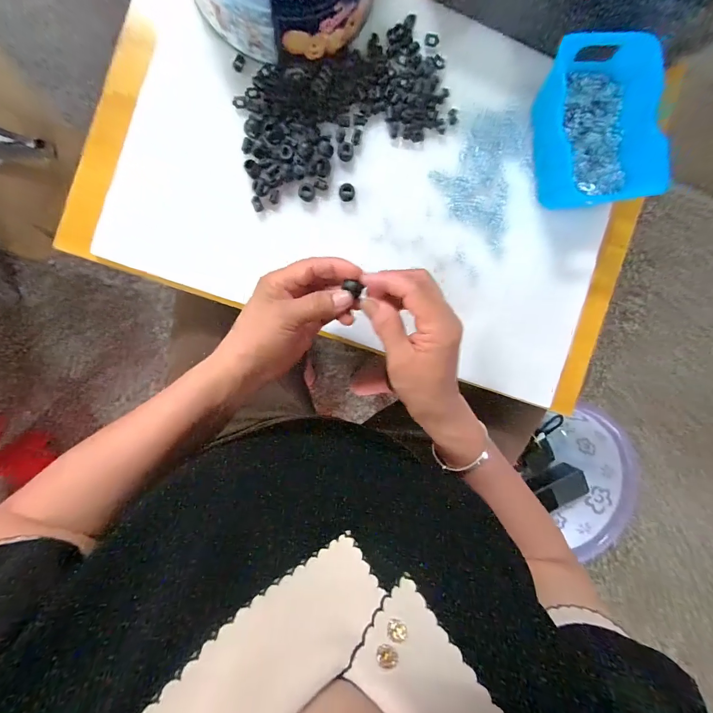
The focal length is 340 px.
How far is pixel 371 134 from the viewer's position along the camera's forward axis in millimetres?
362

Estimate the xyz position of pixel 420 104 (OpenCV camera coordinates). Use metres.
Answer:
(0.069, -0.270, 0.367)

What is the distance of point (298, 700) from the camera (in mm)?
137

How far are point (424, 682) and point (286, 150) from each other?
0.414 meters

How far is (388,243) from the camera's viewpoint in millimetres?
372

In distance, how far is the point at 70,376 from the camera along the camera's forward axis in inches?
32.73

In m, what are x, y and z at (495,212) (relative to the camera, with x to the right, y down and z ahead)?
(0.154, -0.159, 0.379)

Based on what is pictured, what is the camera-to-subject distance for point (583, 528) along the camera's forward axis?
2.228 ft

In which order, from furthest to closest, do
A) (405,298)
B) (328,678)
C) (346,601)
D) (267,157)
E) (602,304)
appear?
(602,304) > (267,157) > (405,298) > (346,601) > (328,678)

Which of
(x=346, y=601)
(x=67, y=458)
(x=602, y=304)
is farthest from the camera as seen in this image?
(x=602, y=304)

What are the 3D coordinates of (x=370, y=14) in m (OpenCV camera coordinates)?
(0.014, -0.358, 0.359)

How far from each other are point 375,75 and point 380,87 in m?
0.013

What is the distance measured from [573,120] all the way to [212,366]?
43.5cm

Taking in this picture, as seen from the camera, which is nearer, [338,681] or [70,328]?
[338,681]

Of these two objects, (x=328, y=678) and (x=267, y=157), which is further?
(x=267, y=157)

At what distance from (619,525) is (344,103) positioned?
2.682 ft

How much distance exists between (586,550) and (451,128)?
731mm

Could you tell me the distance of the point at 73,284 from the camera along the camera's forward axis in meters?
0.798

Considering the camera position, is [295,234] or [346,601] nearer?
[346,601]

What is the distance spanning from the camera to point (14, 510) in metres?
0.267

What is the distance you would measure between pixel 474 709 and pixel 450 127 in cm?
46.2

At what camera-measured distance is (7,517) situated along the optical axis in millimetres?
266

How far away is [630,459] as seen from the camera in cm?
62.6
